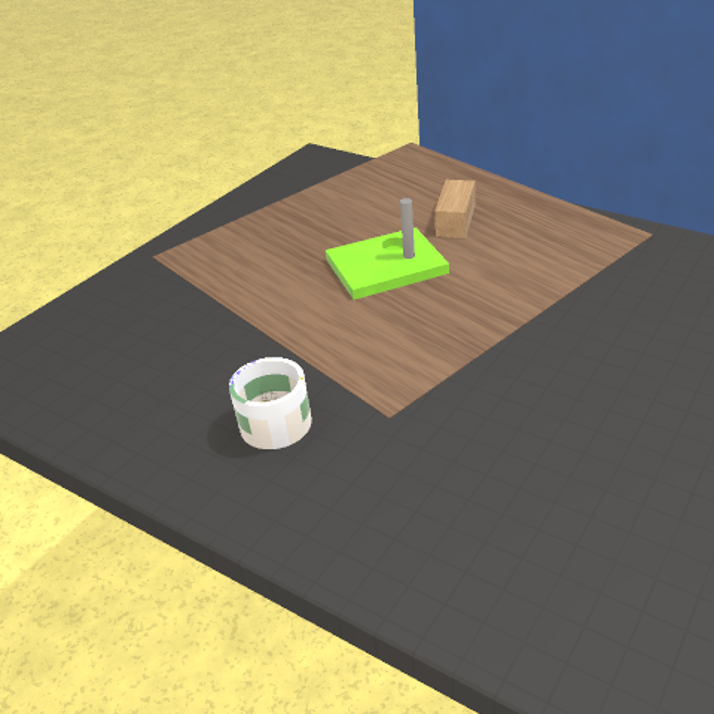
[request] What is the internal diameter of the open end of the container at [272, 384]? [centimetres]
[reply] 4.9
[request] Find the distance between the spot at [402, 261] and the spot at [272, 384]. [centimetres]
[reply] 21.7
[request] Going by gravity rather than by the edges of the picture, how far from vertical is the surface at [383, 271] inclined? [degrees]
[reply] 90
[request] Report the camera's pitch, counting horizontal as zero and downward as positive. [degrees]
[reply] 38
